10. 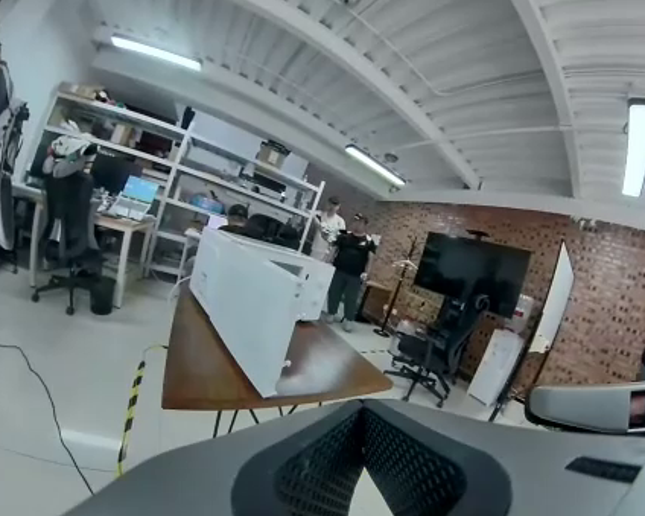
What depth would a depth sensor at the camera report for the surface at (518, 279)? ~171 centimeters
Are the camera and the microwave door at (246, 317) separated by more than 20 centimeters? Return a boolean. true
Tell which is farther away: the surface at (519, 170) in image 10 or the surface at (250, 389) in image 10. the surface at (519, 170) in image 10
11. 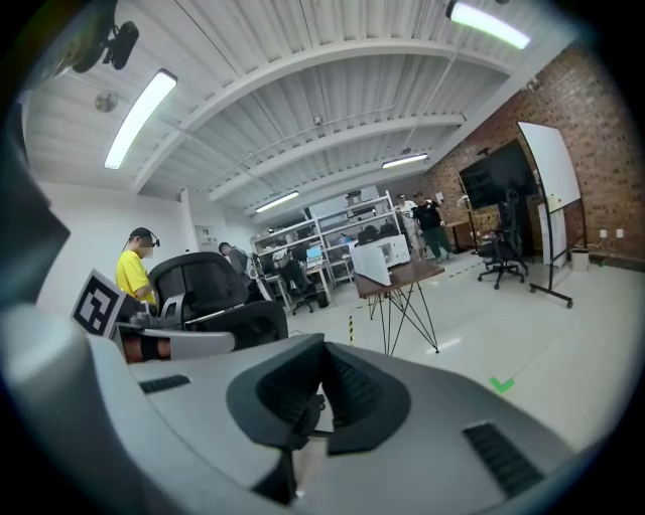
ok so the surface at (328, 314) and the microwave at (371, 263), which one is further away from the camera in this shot the surface at (328, 314)
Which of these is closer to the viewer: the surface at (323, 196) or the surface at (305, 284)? the surface at (305, 284)
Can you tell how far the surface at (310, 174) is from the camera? ~352 centimeters
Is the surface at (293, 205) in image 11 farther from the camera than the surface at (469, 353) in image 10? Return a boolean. true
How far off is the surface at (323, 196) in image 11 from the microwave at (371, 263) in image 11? ~360 centimeters
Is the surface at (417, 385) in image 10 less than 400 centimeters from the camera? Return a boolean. true
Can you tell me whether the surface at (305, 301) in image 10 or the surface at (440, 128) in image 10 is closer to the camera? the surface at (305, 301) in image 10
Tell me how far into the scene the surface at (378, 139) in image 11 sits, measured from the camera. ~266 centimeters
